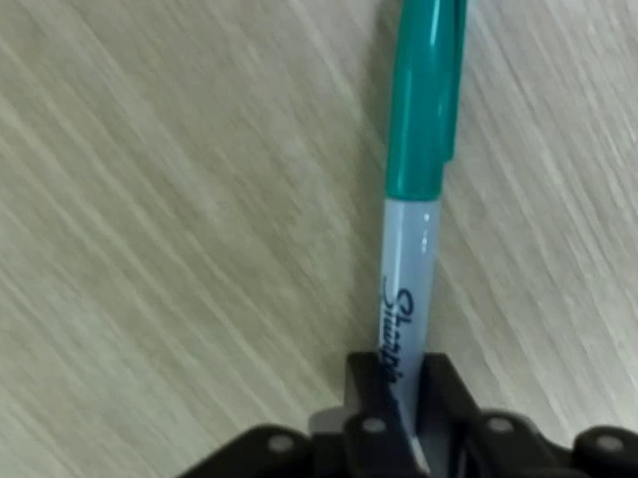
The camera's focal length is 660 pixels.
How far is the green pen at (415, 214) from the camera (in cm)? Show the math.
Physical size ~ 1.3 cm
Edges: (383, 212), (440, 217)
Size in the image = sqrt((440 - 383)**2 + (217 - 212)**2) = 57 px
Distance = focal length * physical size / size in the image = 660 * 1.3 / 57 = 15.1 cm
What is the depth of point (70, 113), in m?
0.146
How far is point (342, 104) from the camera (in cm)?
15.1
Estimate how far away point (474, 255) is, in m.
0.168
